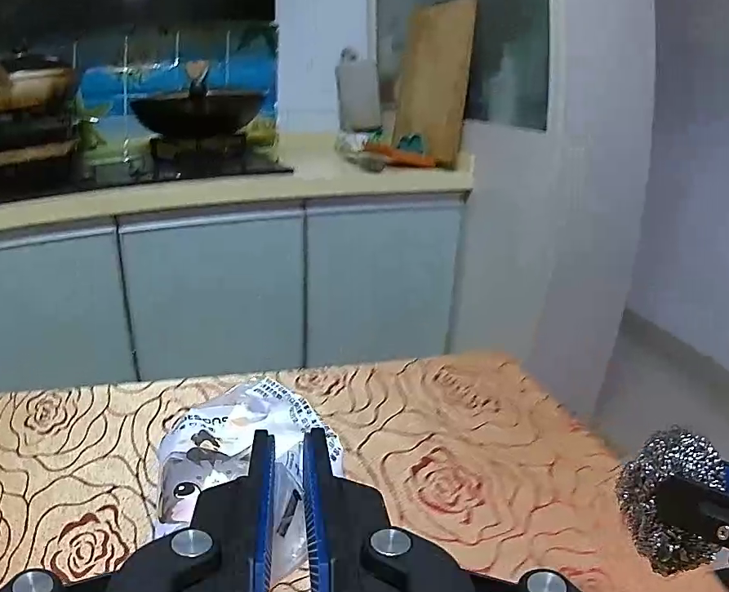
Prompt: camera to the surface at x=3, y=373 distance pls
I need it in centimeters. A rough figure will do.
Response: 82 cm.

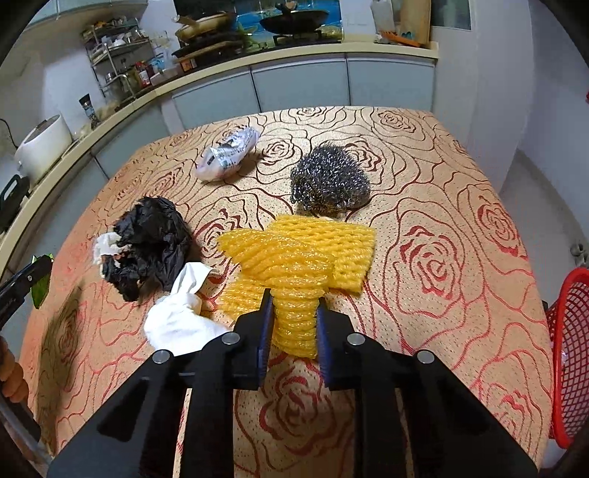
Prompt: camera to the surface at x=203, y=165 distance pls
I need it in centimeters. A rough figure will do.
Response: 23 cm.

